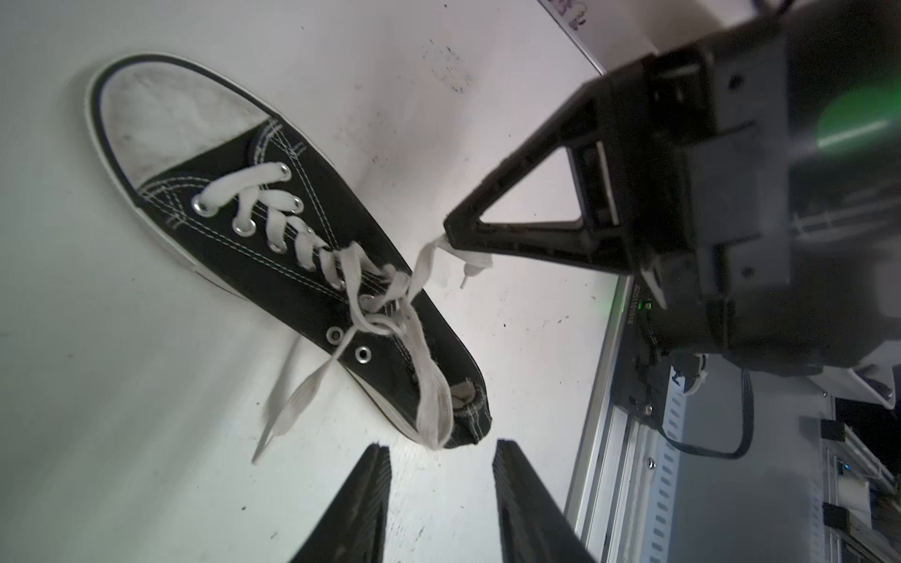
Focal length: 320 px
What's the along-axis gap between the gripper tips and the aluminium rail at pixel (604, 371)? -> Measured along the approach axis, the fingertips are short of the aluminium rail at pixel (604, 371) by 169 millimetres.
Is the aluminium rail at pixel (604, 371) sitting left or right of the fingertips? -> Compared with the jaws, the aluminium rail at pixel (604, 371) is off to the right.
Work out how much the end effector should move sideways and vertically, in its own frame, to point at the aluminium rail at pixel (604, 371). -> Aligning the claw with the aluminium rail at pixel (604, 371) in the gripper frame takes 152 millimetres right and 123 millimetres down.
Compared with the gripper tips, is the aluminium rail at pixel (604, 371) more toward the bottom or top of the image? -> The aluminium rail at pixel (604, 371) is closer to the top edge than the gripper tips.
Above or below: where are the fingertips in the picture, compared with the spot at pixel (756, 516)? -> The fingertips appear above the spot at pixel (756, 516) in the picture.
